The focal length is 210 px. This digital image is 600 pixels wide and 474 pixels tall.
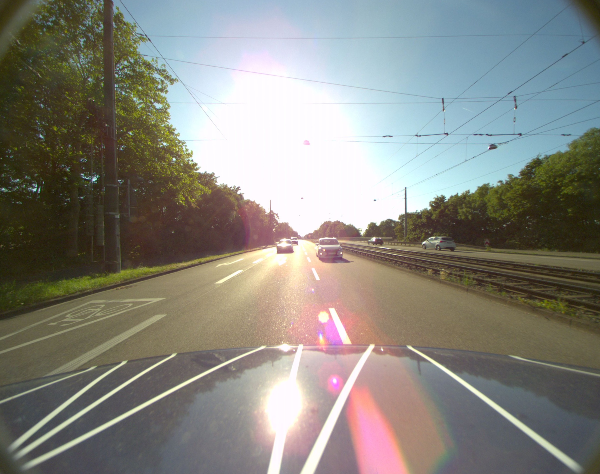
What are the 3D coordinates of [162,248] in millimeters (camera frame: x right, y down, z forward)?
(-12045, 789, 18335)

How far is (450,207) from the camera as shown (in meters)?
32.9

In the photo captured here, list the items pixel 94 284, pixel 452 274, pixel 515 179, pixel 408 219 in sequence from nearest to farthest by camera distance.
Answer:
1. pixel 94 284
2. pixel 452 274
3. pixel 515 179
4. pixel 408 219

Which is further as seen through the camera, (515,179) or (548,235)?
(515,179)

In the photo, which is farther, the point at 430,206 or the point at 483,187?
the point at 430,206

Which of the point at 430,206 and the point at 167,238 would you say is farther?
the point at 430,206

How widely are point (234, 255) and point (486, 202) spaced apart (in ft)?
109

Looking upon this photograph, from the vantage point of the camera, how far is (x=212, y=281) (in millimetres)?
8509

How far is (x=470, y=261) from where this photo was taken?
40.2 feet

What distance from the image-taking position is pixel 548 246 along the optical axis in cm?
2054

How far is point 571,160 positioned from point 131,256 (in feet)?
129

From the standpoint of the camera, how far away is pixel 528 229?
22.4 metres

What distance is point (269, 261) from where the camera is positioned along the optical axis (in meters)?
15.4

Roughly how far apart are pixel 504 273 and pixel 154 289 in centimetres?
1274

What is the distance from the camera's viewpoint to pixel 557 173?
771 inches

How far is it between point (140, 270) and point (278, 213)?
55276 mm

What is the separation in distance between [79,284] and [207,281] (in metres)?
4.35

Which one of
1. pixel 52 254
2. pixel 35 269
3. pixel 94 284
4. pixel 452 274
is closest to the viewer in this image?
pixel 94 284

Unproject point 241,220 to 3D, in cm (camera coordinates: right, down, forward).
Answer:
(-967, -309, 3407)

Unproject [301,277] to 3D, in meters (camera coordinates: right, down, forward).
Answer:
(-0.01, 1.58, 8.79)

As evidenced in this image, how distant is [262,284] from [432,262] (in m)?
9.69

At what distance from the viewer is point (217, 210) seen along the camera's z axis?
26835mm

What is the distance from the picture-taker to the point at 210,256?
19.4m
